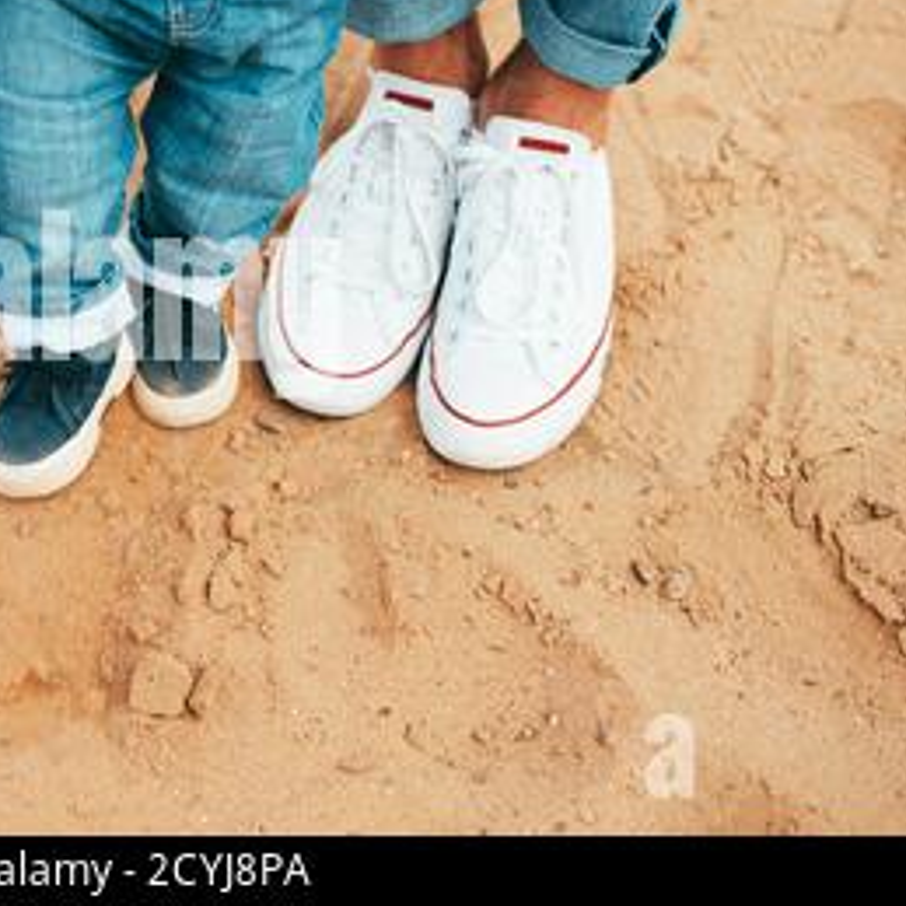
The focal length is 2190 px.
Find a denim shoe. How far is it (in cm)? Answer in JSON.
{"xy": [50, 418], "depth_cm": 132.8}
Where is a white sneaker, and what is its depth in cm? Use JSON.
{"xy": [522, 299], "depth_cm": 135.8}
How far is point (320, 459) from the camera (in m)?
1.36
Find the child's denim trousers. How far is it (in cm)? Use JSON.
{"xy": [124, 33], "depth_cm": 117.4}
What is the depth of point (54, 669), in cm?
127.7
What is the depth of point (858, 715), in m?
1.25
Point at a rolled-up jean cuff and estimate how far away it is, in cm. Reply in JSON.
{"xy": [425, 5], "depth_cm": 135.5}
